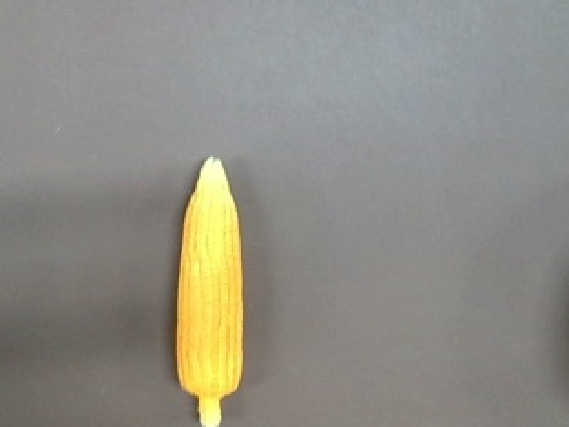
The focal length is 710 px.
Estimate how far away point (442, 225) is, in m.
0.548
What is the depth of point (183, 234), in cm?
52.7
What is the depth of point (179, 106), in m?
0.533
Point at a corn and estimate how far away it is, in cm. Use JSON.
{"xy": [212, 256], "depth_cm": 51.1}
